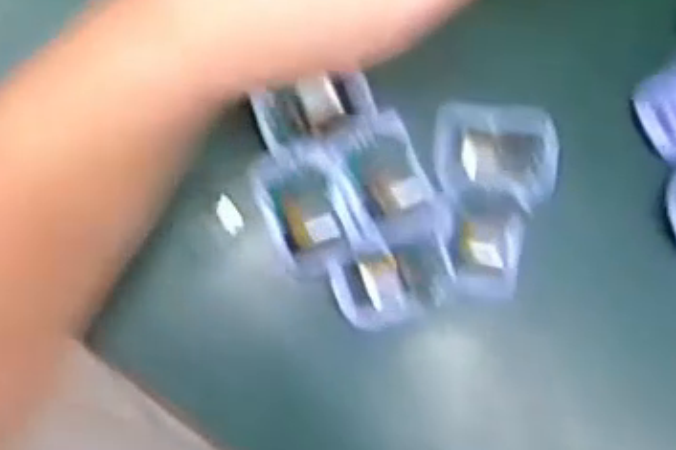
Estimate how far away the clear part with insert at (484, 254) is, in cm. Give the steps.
Opposite edges: (488, 209), (488, 299)
Actual size ≈ 3.3 cm
Size in pixels = 299 − 209 = 90 px
Focal length ≈ 1090 px
Depth = focal length × actual size ÷ size in pixels = 1090 × 3.3 ÷ 90 = 40.0 cm
